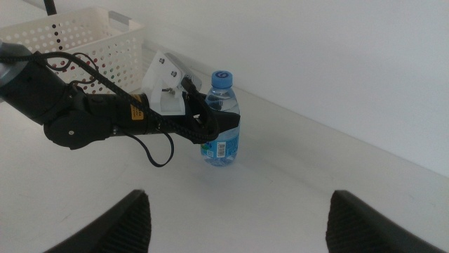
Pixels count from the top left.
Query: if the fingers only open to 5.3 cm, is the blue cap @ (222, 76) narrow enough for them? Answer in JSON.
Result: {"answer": true}
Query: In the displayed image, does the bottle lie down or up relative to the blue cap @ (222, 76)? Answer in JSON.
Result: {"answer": "down"}
